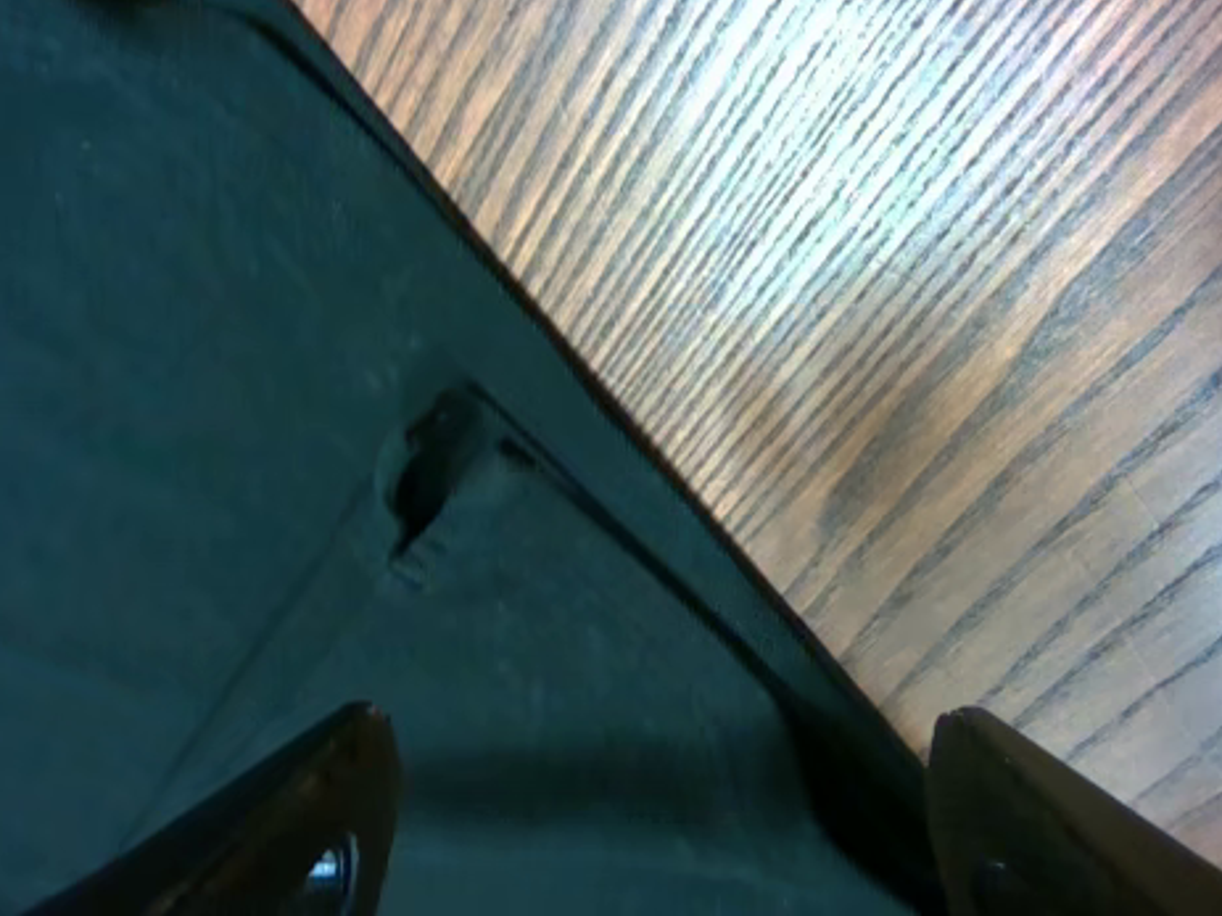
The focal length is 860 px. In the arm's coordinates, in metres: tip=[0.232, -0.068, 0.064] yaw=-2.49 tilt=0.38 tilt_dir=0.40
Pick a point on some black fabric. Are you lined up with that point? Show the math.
Black fabric: at (188, 296)
Where the gripper would land: (805, 506)
Error right in the image ≈ -0.153 m
Error up in the image ≈ 0.027 m
Image right, in the arm's axes = (cos(yaw), sin(yaw)) = (cos(-2.49), sin(-2.49)) = (-0.795, -0.606)
Image up, in the arm's axes = (-sin(yaw), cos(yaw)) = (0.606, -0.795)
Move = error right × image right + error up × image up = -0.153 × (-0.795, -0.606) + 0.027 × (0.606, -0.795) = (0.138, 0.071) m
New position = tip + move = (0.232, -0.068) + (0.138, 0.071) = (0.370, 0.003) m
Length of the move = √(0.138² + 0.071²) = 0.155 m
Lined up (within 0.02 m)? 0.155 ≥ 0.02, so no
